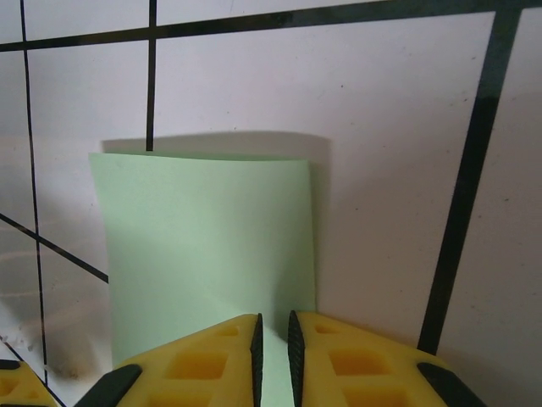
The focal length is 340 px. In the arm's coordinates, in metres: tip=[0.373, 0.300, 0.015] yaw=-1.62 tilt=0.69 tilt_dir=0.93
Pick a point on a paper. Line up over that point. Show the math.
Paper: pixel (209, 236)
Spot straight below the gripper: (283, 326)
Error right in the picture: about -0.026 m
Error up in the picture: about 0.024 m
Picture right, in the arm's axes = (cos(yaw), sin(yaw)) = (cos(-1.62), sin(-1.62)) = (-0.049, -0.999)
Picture up, in the arm's axes = (-sin(yaw), cos(yaw)) = (0.999, -0.049)
Move = error right * picture right + error up * picture up = -0.026 * (-0.049, -0.999) + 0.024 * (0.999, -0.049) = (0.025, 0.025) m
New position = tip + move = (0.373, 0.300) + (0.025, 0.025) = (0.398, 0.325) m
Distance to move = sqrt(0.025^2 + 0.025^2) = 0.035 m
Lined up to begin with (within 0.02 m)? 0.035 >= 0.02, so no
